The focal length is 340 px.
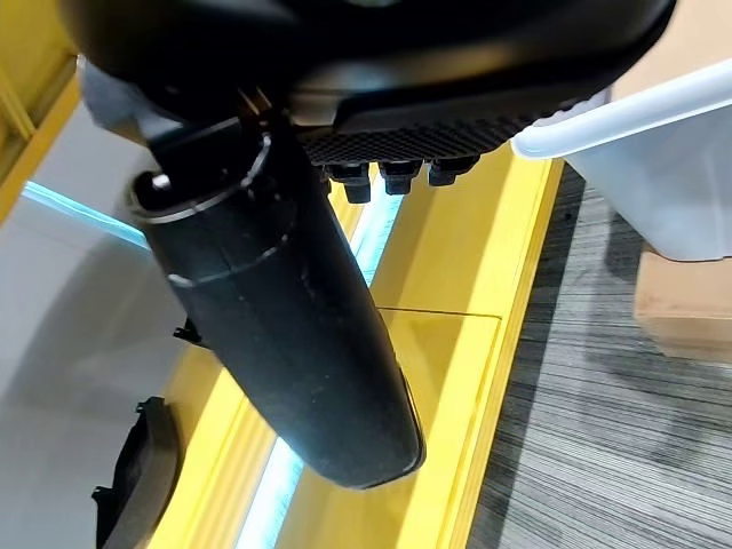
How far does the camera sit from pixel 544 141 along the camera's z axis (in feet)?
1.131

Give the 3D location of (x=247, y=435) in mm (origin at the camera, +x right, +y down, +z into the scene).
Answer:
(-130, 168, 385)

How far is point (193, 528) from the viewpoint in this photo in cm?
35.6

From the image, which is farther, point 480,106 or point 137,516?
point 137,516

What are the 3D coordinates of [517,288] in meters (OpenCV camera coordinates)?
(0.287, 0.009, 0.650)

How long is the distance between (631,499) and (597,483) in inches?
2.02

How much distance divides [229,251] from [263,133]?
2.2 centimetres

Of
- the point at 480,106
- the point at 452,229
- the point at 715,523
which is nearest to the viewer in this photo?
the point at 480,106

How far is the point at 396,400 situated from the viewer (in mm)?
97

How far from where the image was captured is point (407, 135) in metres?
0.072

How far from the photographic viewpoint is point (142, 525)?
1.342ft

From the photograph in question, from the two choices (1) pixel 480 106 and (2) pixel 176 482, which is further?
(2) pixel 176 482

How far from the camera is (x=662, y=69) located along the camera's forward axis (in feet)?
1.227

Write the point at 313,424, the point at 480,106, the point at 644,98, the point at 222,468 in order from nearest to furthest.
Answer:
1. the point at 480,106
2. the point at 313,424
3. the point at 644,98
4. the point at 222,468

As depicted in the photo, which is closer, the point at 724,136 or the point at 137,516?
the point at 724,136

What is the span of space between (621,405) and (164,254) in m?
0.773

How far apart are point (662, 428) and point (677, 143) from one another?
1.603ft

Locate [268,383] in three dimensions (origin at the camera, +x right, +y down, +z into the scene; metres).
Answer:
(-0.022, 0.023, 0.078)

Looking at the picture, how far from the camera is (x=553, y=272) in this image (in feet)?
2.675

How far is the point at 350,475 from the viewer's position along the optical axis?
0.325 ft

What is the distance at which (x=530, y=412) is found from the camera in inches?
28.64

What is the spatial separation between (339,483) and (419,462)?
26 millimetres

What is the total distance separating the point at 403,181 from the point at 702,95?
0.928ft
